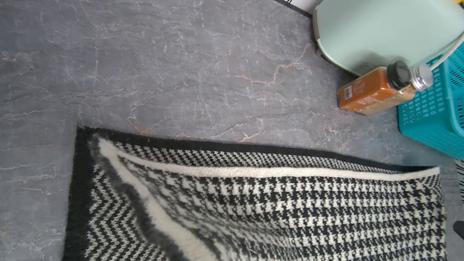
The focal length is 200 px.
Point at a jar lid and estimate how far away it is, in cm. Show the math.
Pixel: (397, 70)
Opposite edges: (393, 63), (405, 86)
Size in the image = √((405 - 393)² + (86 - 63)²) = 26 px
Real size ≈ 4.0 cm
Distance = focal length · real size / size in the image = 200 · 4.0 / 26 = 30.8 cm
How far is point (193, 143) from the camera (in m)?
0.28
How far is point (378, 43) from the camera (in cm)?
35.6
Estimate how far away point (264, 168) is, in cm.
31.9
